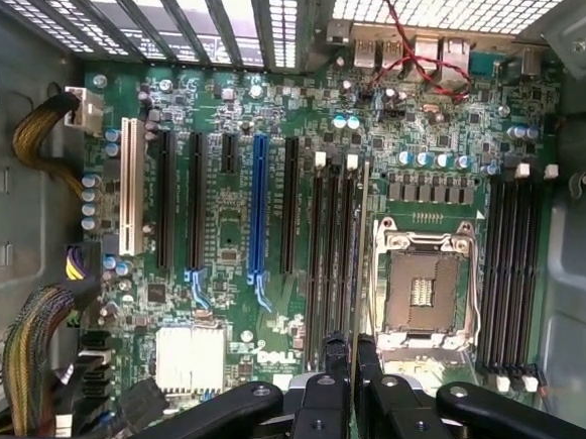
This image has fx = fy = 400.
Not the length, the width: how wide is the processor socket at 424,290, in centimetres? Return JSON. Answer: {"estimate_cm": 4.9}
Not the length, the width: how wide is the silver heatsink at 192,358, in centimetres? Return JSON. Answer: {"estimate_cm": 4.3}
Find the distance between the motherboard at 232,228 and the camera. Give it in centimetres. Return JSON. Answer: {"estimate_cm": 26.8}
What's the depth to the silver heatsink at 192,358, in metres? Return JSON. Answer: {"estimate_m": 0.263}
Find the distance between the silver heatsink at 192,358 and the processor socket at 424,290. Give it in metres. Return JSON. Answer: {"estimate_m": 0.165}
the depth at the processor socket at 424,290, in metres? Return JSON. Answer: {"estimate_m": 0.279}
